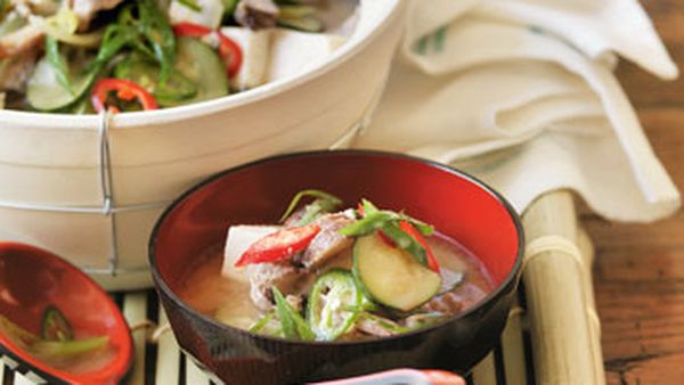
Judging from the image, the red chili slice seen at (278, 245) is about 3.1 centimeters long.
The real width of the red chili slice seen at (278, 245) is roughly 0.9 centimeters.
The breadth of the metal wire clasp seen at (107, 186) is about 0.4 centimeters.
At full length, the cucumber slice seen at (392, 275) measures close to 3.0 centimeters.
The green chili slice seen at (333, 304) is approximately 1.7 centimeters in width.
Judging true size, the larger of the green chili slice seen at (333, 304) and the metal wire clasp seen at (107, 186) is the metal wire clasp.
